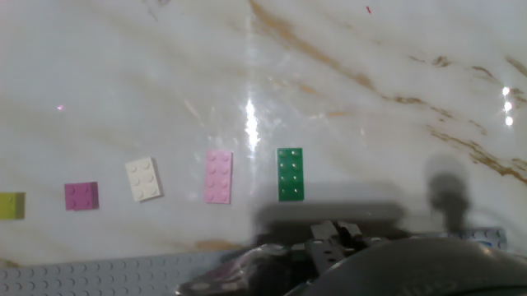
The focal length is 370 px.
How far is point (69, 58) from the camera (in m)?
0.234
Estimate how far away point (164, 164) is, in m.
0.230
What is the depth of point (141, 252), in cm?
22.4
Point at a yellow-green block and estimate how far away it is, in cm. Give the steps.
Location: (12, 205)
Opposite edges: (12, 192), (12, 219)
Span in pixels = 219 - 192 = 27 px
Actual span ≈ 1.6 cm
Distance = focal length * actual span / span in pixels = 370 * 1.6 / 27 = 21.9 cm
